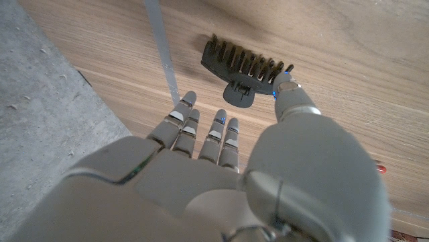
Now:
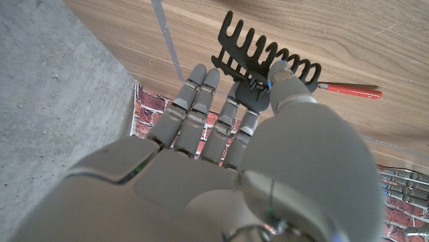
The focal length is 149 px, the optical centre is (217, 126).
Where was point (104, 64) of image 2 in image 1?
[117, 136]
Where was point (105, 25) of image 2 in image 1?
[126, 108]
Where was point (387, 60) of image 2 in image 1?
[381, 142]
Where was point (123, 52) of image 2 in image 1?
[136, 125]
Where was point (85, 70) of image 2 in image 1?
[99, 144]
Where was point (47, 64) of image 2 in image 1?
[67, 143]
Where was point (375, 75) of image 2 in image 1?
[374, 152]
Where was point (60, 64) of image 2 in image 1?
[78, 142]
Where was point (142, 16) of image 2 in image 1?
[161, 104]
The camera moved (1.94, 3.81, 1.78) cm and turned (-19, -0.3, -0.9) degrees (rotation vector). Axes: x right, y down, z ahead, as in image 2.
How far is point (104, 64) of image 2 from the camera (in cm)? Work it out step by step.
In image 1: (117, 136)
Lens distortion: small, but non-square pixels can throw off triangulation
Depth by eye ~ 44.8 cm
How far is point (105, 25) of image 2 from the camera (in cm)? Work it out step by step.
In image 1: (126, 108)
Lens distortion: small, but non-square pixels can throw off triangulation
Depth by eye ~ 34.1 cm
